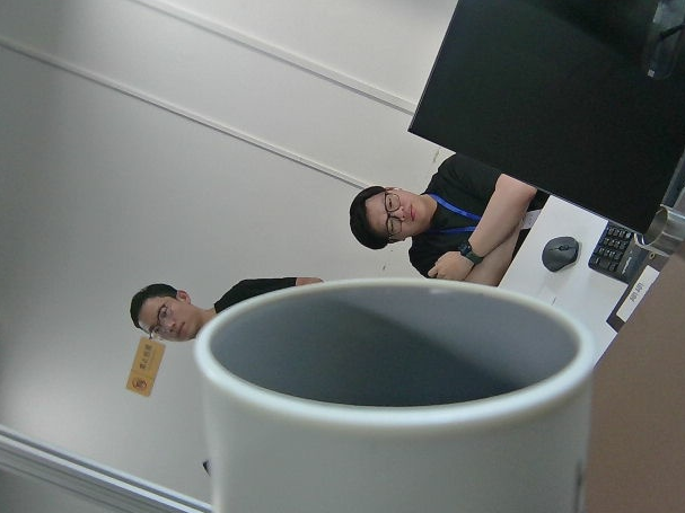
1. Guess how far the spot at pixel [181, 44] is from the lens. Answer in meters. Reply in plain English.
From the look of it, the spot at pixel [181, 44] is 2.44 m from the camera.
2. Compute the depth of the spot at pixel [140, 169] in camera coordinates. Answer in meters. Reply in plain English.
In camera coordinates, the spot at pixel [140, 169] has a depth of 2.64 m.
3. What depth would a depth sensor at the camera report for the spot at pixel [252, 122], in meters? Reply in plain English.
The spot at pixel [252, 122] sits 2.53 m from the camera.
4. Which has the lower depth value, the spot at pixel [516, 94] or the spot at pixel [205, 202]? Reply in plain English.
In this photo, of the spot at pixel [516, 94] and the spot at pixel [205, 202], the one closer to the camera is the spot at pixel [516, 94].
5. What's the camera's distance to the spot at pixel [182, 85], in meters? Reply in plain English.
The estimated depth of the spot at pixel [182, 85] from the camera is 2.50 m.
